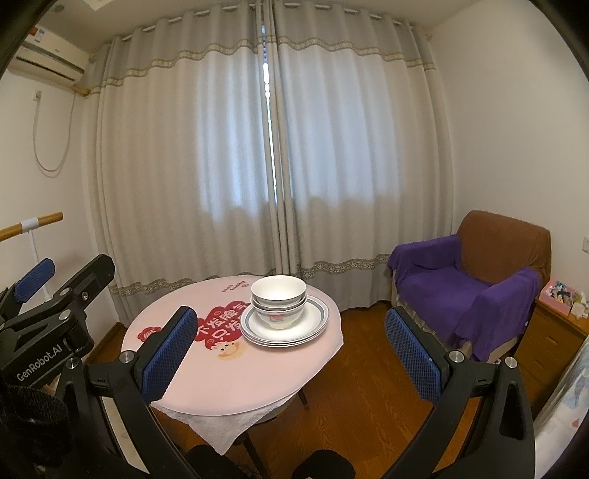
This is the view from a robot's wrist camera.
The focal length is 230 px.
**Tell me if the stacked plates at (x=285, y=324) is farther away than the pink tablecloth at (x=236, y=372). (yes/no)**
Yes.

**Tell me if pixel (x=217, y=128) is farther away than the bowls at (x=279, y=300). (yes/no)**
Yes.

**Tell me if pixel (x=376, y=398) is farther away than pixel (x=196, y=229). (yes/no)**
No.

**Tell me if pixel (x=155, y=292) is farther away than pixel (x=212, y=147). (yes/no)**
Yes.

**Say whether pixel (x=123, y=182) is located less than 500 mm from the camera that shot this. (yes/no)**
No.

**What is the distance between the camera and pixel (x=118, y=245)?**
1255 mm.

